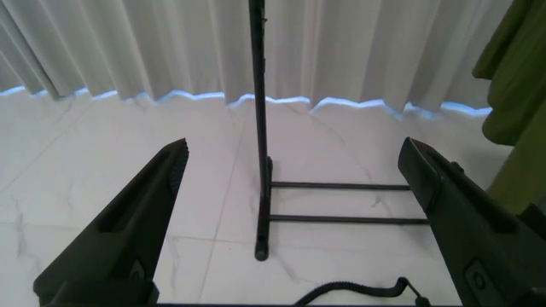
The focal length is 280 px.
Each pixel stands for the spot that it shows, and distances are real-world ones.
Straight-line distance, point column 268, row 111 to point column 159, row 63: 0.60 meters.
The estimated depth of point column 159, row 63 from the camera is 1.37 meters.
Along the camera's viewing axis, point column 223, row 120 is 1.34 meters out.
The distance between the lens and point column 293, row 119 is 1.34 meters.
Along the camera's viewing axis, point column 349, row 137 is 1.24 meters out.
